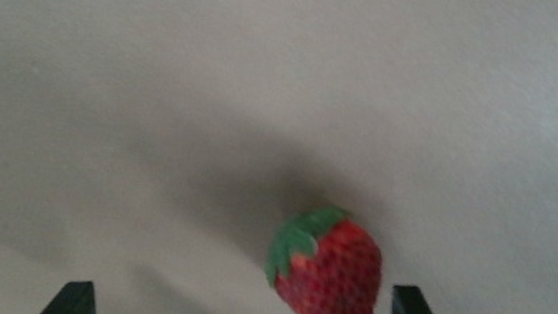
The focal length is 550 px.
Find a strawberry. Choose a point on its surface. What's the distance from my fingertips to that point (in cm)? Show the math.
Where the fingertips would meet: at (248, 301), depth ≈ 16.4 cm
Strawberry: at (324, 269), depth ≈ 14.9 cm
Forward = object depth - fingertip depth = 14.9 - 16.4 = -1.5 cm
Right of the fingertips ≈ 2.2 cm
Down from the fingertips ≈ -1.4 cm
Straight-line distance = sqrt(forward^2 + right^2 + down^2) = sqrt((-1.5)^2 + 2.2^2 + (-1.4)^2) = 3.0 cm
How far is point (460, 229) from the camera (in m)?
0.172
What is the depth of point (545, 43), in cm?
16.1
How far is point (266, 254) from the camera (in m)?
0.176
